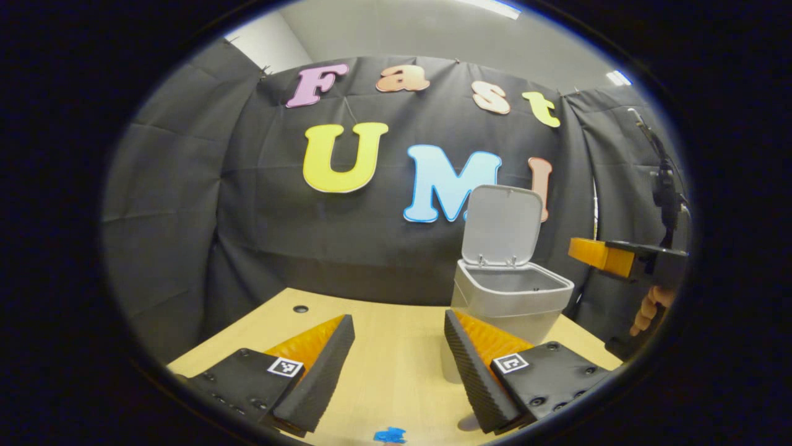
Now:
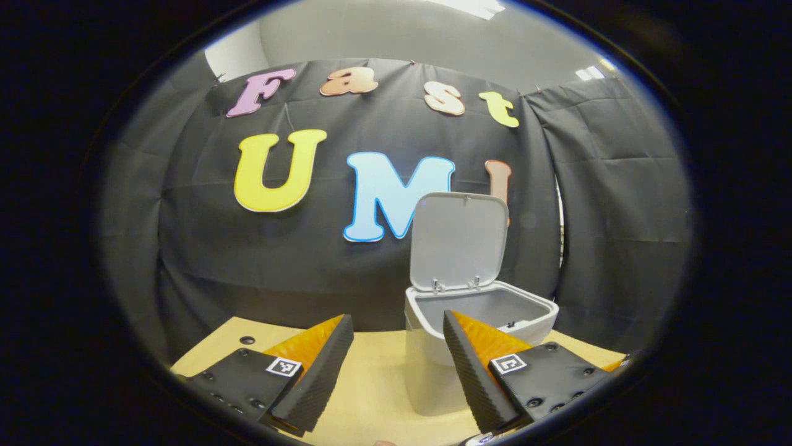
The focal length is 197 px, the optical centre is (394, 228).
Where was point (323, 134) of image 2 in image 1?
[385, 127]
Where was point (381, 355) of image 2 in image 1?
[424, 323]
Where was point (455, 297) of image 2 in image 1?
[495, 273]
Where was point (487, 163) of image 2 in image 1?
[530, 160]
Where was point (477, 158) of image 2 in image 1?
[521, 155]
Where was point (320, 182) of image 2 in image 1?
[382, 169]
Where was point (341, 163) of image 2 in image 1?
[402, 153]
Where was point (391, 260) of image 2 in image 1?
[445, 238]
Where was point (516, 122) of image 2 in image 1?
[557, 122]
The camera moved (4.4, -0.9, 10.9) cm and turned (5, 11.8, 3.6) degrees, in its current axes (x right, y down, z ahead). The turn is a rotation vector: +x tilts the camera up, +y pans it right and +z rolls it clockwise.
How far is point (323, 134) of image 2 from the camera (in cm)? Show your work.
Match in image 1: (385, 127)
Lens distortion: too large to triangulate
Depth ~ 59.7 cm
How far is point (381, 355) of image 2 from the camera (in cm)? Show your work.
Match in image 1: (424, 323)
Lens distortion: too large to triangulate
Depth ~ 47.9 cm
